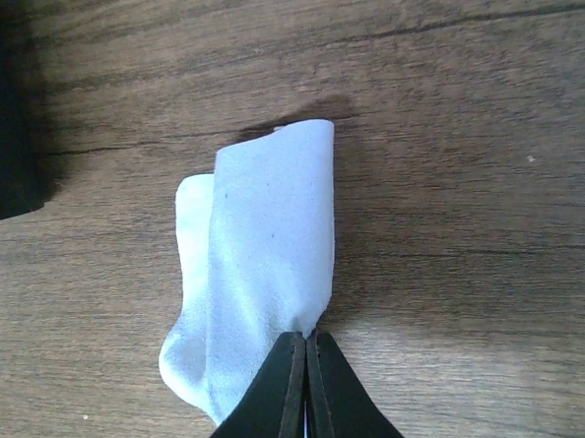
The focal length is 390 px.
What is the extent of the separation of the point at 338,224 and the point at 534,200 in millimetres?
53

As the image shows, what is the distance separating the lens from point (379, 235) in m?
0.114

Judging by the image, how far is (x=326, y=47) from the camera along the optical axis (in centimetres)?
10.6

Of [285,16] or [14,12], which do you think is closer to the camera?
[285,16]

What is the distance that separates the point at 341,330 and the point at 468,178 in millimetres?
60

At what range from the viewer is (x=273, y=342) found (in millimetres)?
98

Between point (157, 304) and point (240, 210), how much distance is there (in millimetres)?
65

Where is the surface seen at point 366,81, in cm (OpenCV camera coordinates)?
(2.1, -3.8, 10.5)

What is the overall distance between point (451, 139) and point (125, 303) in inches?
5.03

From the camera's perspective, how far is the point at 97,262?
147mm

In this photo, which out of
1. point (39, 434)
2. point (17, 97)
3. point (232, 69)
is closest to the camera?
point (232, 69)

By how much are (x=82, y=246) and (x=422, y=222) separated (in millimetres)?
124

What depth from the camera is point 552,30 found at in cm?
9.0

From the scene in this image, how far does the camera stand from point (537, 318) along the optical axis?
0.106m

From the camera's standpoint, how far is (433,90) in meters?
0.101

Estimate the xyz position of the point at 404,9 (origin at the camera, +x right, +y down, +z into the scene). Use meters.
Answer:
(0.029, -0.055, 0.099)

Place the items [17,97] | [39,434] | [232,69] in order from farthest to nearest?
[39,434]
[17,97]
[232,69]

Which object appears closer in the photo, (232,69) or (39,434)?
(232,69)

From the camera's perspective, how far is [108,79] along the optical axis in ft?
0.421

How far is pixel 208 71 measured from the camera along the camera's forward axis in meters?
0.118

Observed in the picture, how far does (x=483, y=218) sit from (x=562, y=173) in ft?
0.072

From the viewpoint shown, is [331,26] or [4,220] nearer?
[331,26]

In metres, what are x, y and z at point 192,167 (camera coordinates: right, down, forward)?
(-0.033, -0.017, 0.126)
